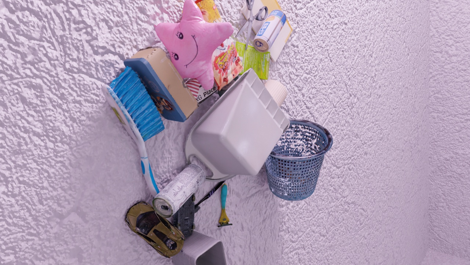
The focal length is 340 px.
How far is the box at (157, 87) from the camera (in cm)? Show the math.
Endpoints: (138, 50), (188, 118)
Physical size ≈ 18.1 cm
Apparent size = √((188 − 138)² + (118 − 50)²) = 84 px
Depth = focal length × physical size / apparent size = 340 × 18.1 / 84 = 73.3 cm
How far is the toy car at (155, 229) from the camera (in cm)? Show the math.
Endpoints: (129, 207), (180, 251)
Physical size ≈ 15.3 cm
Apparent size = √((180 − 129)² + (251 − 207)²) = 67 px
Depth = focal length × physical size / apparent size = 340 × 15.3 / 67 = 77.6 cm
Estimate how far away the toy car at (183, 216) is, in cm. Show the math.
Endpoints: (189, 198), (186, 238)
Physical size ≈ 10.0 cm
Apparent size = √((189 − 186)² + (238 − 198)²) = 40 px
Depth = focal length × physical size / apparent size = 340 × 10.0 / 40 = 85.0 cm
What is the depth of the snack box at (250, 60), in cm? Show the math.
Endpoints: (235, 41), (267, 79)
Physical size ≈ 14.2 cm
Apparent size = √((267 − 235)² + (79 − 41)²) = 50 px
Depth = focal length × physical size / apparent size = 340 × 14.2 / 50 = 96.6 cm
